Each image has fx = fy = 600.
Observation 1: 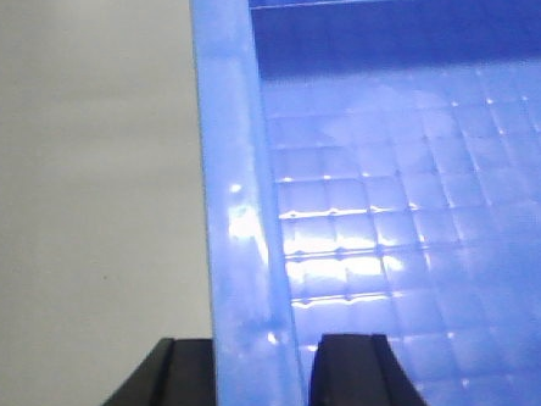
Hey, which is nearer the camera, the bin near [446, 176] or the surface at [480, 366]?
The surface at [480, 366]

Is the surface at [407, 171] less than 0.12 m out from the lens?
Nope

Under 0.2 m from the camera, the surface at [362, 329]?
Nope

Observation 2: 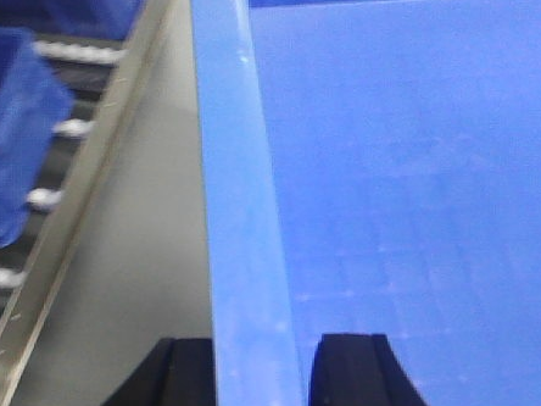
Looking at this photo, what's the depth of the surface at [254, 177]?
0.114 m

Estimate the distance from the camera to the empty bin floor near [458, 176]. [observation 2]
0.305 m

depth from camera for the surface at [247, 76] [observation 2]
0.134 m

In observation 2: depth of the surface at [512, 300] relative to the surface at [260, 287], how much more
0.172 m

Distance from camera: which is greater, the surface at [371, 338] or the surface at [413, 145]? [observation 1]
The surface at [413, 145]

